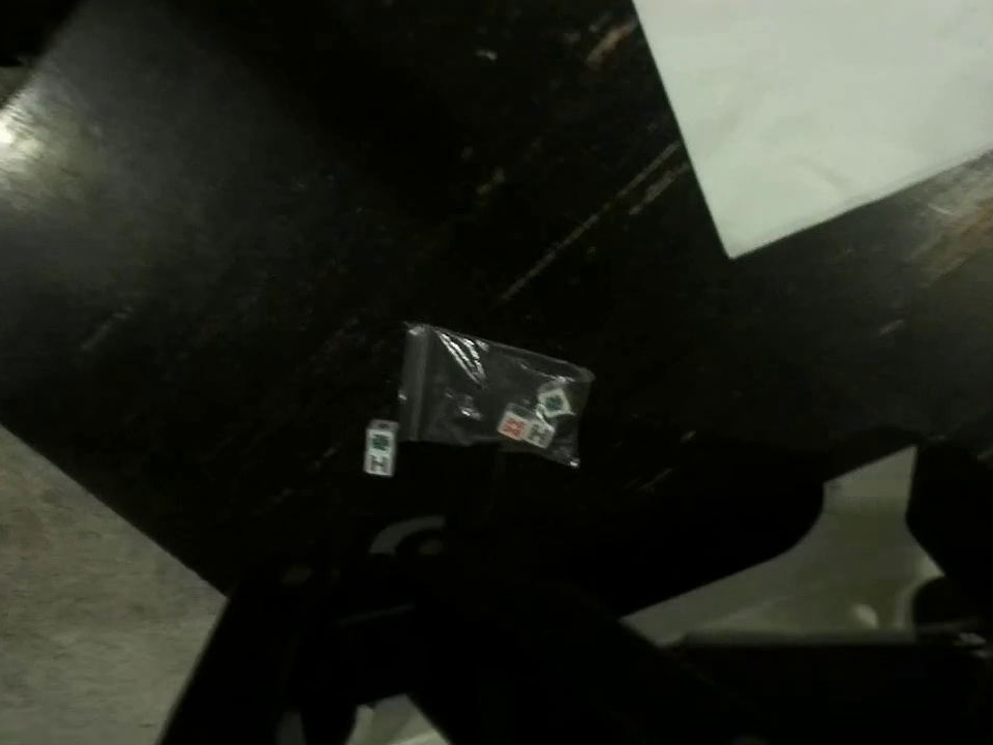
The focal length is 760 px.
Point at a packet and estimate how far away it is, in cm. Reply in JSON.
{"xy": [498, 397], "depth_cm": 47.6}
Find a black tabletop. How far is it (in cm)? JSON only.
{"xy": [264, 258], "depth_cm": 45.3}
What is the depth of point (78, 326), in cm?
47.9
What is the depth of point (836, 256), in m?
0.434
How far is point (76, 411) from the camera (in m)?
0.504
